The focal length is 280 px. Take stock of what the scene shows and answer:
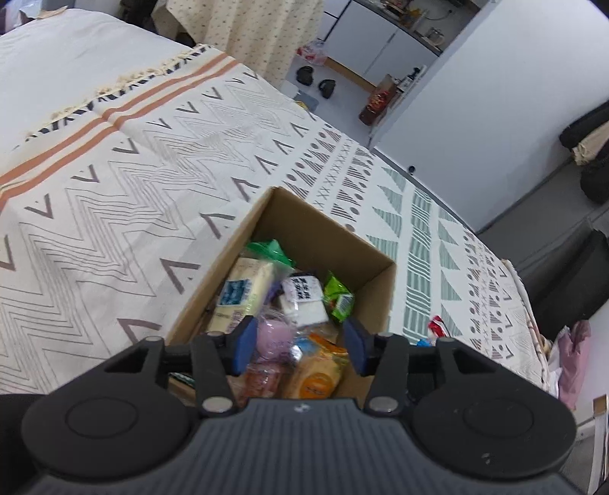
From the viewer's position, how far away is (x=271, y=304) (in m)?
0.279

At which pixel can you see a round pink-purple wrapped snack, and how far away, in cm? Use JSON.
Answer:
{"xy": [272, 337], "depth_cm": 23.9}

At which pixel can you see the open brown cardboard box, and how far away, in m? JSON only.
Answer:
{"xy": [335, 232], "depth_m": 0.289}

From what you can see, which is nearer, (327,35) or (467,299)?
(467,299)

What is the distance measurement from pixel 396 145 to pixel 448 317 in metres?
1.323

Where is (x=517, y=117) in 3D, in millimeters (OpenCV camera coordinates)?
(1174, -735, 1059)

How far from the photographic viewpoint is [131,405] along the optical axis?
52 mm

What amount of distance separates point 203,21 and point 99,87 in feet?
1.295

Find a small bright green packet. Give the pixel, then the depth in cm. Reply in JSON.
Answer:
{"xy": [339, 299], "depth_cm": 30.3}

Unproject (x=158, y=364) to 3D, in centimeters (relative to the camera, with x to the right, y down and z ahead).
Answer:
(-4.4, 3.4, 7.4)

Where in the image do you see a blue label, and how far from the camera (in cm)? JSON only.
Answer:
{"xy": [242, 293], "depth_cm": 24.7}

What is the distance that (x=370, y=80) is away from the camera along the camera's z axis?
2261 millimetres

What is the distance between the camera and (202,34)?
0.590 meters

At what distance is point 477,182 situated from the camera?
1446 mm

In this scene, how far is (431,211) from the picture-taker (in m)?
0.633

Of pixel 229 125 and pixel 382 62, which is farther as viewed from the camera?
pixel 382 62

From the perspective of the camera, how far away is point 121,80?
1.318 ft

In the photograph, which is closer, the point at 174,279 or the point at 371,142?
the point at 174,279

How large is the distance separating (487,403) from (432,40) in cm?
316.5

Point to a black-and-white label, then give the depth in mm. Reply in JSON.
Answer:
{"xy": [304, 296], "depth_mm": 296}

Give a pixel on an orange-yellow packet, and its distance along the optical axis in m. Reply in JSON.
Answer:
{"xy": [318, 375], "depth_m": 0.237}

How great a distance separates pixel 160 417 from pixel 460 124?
168.0cm

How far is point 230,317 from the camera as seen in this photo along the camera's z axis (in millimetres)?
231
